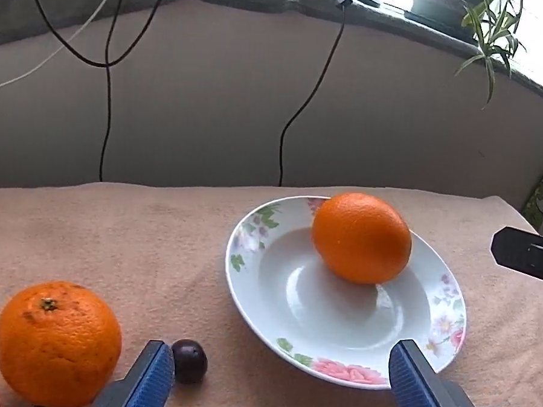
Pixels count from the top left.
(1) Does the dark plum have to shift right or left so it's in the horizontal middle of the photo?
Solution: Right
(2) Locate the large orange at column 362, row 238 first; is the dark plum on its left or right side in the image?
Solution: Left
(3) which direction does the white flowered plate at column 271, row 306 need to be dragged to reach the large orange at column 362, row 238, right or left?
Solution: Right
